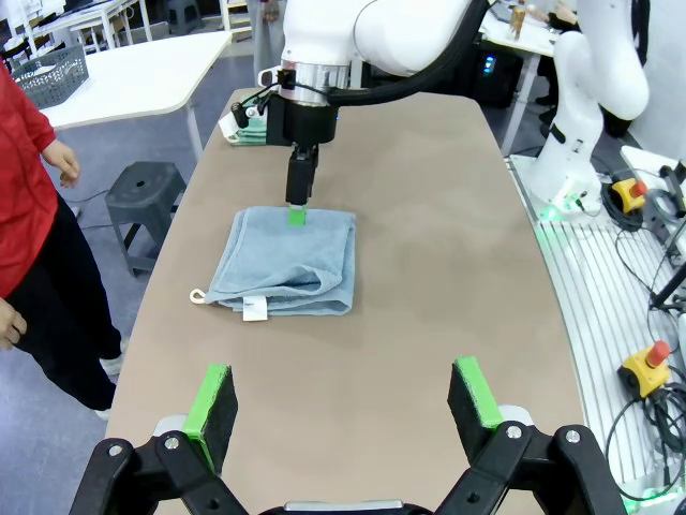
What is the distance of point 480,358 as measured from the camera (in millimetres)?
462

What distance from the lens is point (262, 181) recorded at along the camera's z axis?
0.657 metres

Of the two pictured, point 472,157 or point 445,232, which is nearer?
point 445,232

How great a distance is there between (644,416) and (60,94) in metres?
1.703

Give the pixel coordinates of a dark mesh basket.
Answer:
(48, 78)

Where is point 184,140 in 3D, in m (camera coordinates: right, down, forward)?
(-0.991, -0.789, 2.251)

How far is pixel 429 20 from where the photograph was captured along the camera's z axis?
35.1cm

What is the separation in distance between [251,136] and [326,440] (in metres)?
0.573

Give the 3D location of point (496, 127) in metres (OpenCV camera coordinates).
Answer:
(1.072, -0.944, 2.420)

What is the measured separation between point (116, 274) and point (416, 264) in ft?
5.120

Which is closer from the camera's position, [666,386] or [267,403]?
[267,403]

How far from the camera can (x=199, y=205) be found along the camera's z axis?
24.43 inches

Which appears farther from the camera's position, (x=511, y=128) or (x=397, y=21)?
(x=511, y=128)

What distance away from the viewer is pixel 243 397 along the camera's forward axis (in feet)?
1.394

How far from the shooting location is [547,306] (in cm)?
51.0

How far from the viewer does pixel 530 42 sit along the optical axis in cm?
155.7

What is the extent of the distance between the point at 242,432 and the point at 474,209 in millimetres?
493

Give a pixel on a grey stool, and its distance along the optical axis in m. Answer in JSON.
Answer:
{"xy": [151, 193], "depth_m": 1.296}

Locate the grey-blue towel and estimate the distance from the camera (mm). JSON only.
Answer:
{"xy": [287, 263], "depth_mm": 546}

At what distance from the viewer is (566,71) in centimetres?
64.4
